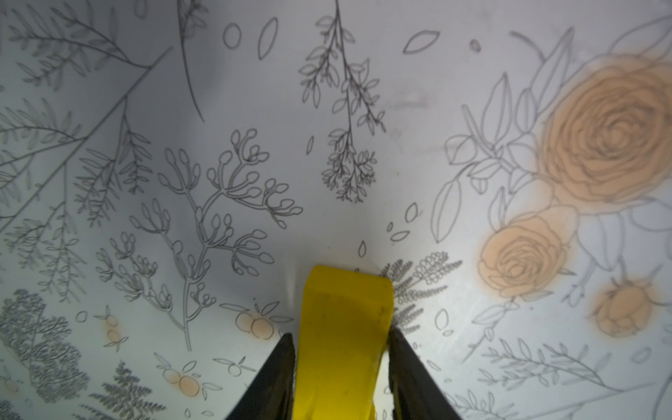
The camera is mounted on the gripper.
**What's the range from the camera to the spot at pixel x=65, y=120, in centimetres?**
8.9

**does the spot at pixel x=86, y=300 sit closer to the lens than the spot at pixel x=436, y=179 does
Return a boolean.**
False

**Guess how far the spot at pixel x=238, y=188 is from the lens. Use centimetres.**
8.8

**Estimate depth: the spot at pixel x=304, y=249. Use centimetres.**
9.1

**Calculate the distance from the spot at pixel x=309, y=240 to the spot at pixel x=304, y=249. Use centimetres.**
0.4

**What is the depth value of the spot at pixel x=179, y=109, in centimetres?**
8.2

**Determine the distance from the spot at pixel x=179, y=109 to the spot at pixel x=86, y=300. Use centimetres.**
10.4

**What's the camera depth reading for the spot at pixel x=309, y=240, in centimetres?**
9.0

